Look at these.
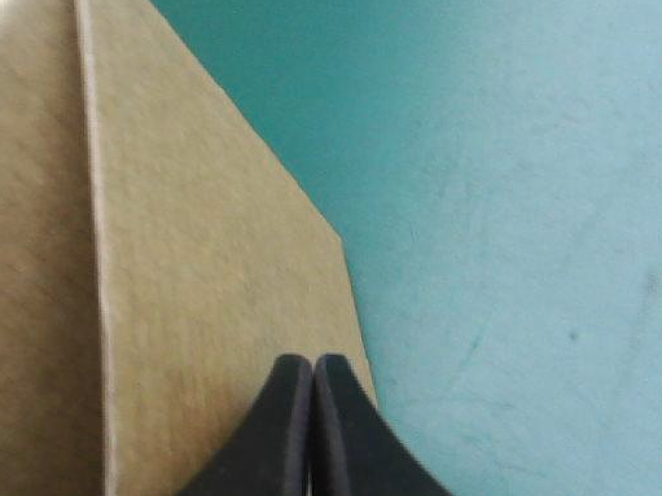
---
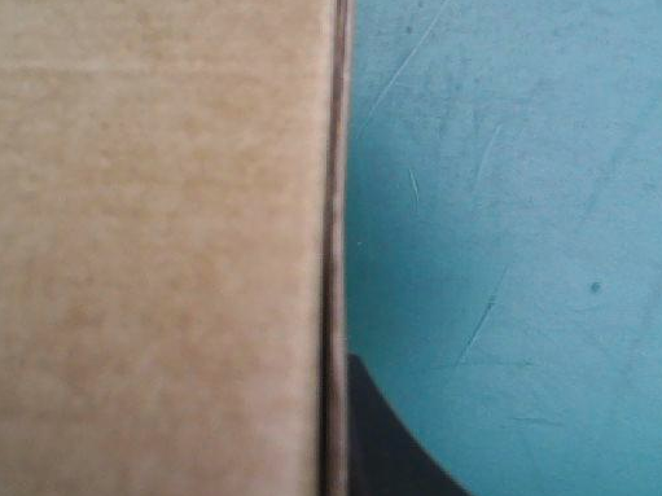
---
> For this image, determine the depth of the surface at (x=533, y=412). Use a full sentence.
From the lens, the surface at (x=533, y=412) is about 244 millimeters away.
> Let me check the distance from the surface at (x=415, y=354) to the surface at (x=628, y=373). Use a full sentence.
The actual distance between the surface at (x=415, y=354) and the surface at (x=628, y=373) is close to 76 millimeters.
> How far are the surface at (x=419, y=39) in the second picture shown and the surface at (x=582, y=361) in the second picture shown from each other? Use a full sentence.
From the surface at (x=419, y=39) in the second picture shown to the surface at (x=582, y=361) in the second picture shown it is 131 millimeters.
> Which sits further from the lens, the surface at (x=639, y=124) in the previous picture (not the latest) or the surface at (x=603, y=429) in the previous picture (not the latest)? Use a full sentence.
For the surface at (x=603, y=429) in the previous picture (not the latest) versus the surface at (x=639, y=124) in the previous picture (not the latest), the deeper object is the surface at (x=639, y=124) in the previous picture (not the latest).
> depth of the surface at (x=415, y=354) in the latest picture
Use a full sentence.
The distance between the lens and the surface at (x=415, y=354) in the latest picture is 246 millimeters.
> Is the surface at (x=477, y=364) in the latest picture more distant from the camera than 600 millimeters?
no
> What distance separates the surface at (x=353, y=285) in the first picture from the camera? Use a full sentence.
The surface at (x=353, y=285) in the first picture has a depth from the camera of 285 millimeters.
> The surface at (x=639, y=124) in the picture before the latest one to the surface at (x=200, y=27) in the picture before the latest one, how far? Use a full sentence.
Going straight from the surface at (x=639, y=124) in the picture before the latest one to the surface at (x=200, y=27) in the picture before the latest one covers 229 millimeters.
